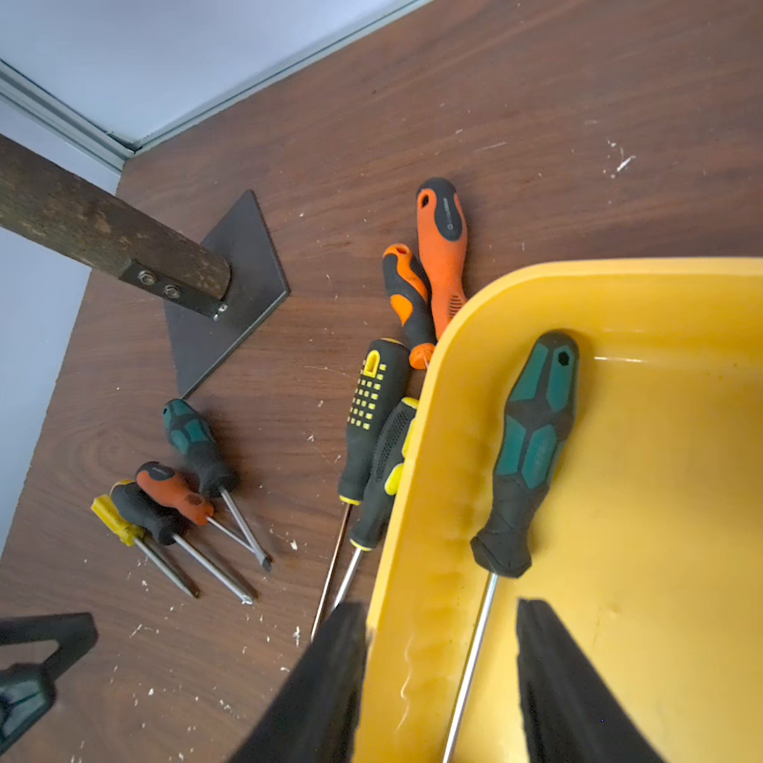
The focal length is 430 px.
**Question:** Must the end effector translate rightward to align with the green-handled screwdriver located at [535, 455]? True or false?
**Answer:** true

**Question:** Is the green-handled screwdriver located at [535, 455] beyond where the jaws end up after a 23 centimeters advance along their pointing direction? True or false?
**Answer:** false

